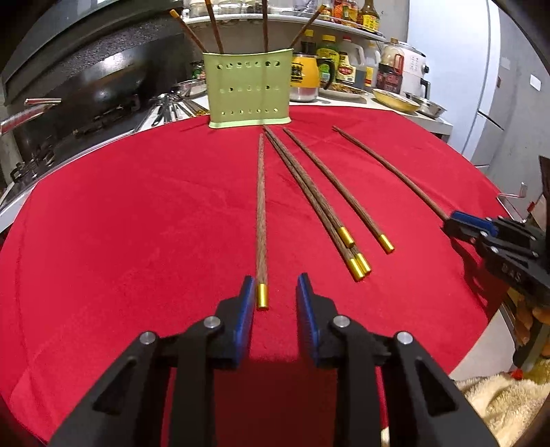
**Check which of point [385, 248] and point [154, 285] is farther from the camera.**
Probably point [385, 248].

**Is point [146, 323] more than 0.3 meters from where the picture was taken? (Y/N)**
N

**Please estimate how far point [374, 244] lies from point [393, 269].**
Around 0.026 meters.

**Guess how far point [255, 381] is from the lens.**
That's 0.092 meters.

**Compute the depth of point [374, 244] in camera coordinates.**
Around 0.156 meters.

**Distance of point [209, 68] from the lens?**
I'd estimate 0.236 meters.

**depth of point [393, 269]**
0.140 meters from the camera.

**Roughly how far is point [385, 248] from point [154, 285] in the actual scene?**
Approximately 0.175 meters.

